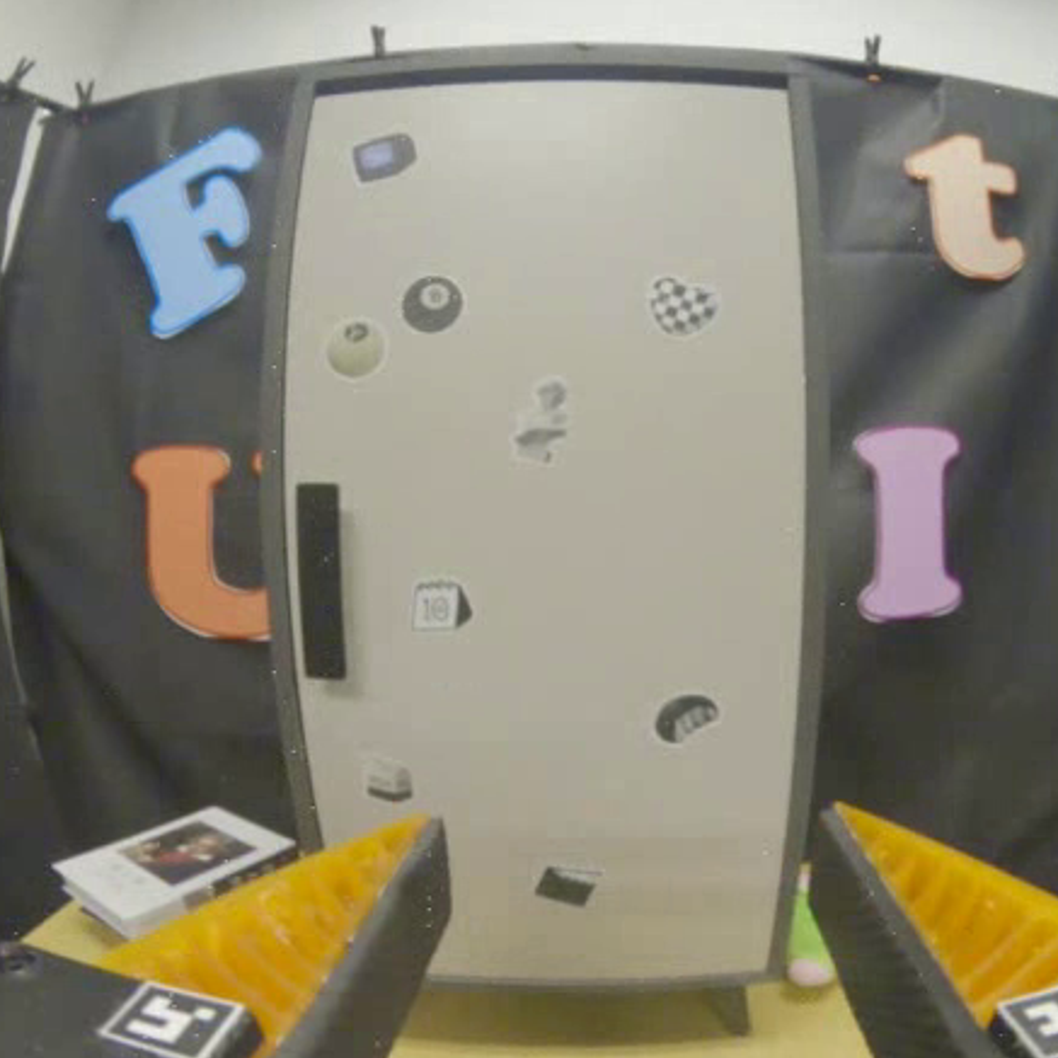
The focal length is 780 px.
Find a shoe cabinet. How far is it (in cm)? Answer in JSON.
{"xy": [550, 521], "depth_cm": 55.2}
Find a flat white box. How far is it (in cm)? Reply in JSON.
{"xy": [177, 867], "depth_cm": 70.3}
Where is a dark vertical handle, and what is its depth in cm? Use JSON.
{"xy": [320, 579], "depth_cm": 54.6}
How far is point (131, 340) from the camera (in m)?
1.04
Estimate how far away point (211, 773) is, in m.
1.04
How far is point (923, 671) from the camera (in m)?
1.09
